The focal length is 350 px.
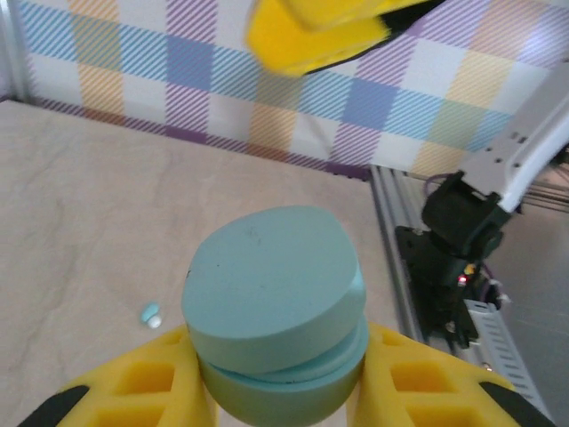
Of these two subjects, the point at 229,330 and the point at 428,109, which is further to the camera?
the point at 428,109

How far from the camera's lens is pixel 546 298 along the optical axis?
500 millimetres

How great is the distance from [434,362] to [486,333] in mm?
443

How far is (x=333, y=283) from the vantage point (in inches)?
2.50

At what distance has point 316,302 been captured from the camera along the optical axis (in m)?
0.06

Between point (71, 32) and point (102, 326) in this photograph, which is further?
point (71, 32)

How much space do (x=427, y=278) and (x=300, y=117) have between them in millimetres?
397

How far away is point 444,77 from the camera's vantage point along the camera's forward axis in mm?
632

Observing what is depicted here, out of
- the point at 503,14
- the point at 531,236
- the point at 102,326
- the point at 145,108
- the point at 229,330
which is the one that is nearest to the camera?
the point at 229,330

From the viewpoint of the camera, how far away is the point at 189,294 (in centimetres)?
7.0

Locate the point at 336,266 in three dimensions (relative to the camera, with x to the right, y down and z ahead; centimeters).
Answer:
(1.1, 1.0, 6.7)

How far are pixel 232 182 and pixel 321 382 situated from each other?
533 mm

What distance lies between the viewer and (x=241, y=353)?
0.06 metres

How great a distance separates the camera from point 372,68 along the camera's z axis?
634 mm

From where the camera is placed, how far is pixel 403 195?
660 millimetres

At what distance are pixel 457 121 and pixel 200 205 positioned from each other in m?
0.52

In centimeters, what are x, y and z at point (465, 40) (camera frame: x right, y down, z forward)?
(32.0, -30.0, 59.5)
